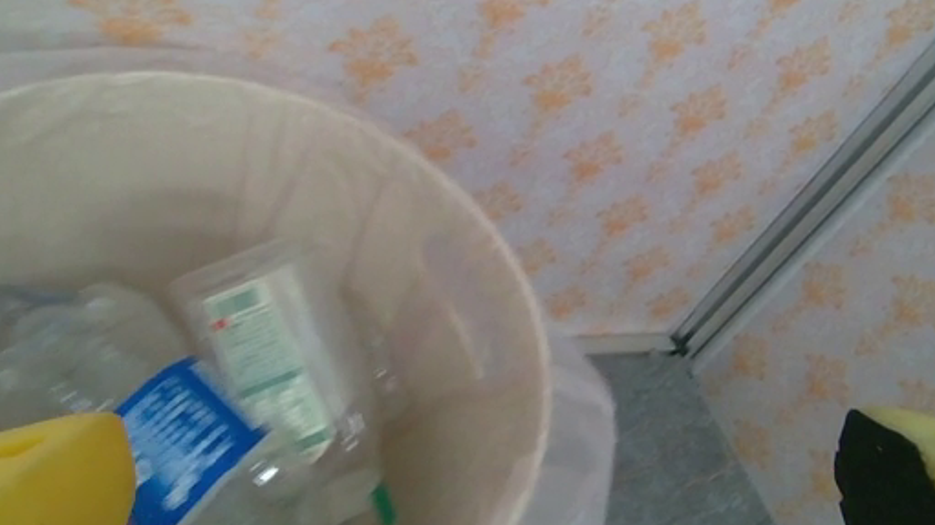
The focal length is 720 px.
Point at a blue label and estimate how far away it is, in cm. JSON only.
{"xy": [189, 436], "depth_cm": 24.2}
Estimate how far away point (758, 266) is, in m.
0.767
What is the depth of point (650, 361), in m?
0.778
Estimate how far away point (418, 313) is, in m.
0.389
